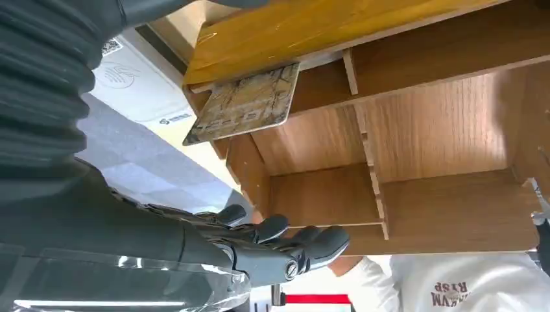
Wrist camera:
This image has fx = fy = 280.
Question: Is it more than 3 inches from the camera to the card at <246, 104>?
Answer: Yes.

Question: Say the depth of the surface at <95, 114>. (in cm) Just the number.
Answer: 154.5

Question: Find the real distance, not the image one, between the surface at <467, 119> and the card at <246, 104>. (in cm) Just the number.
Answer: 16.3

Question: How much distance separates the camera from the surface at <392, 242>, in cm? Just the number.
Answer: 22.9

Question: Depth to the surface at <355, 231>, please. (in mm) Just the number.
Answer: 246

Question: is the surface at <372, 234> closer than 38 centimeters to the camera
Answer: Yes.

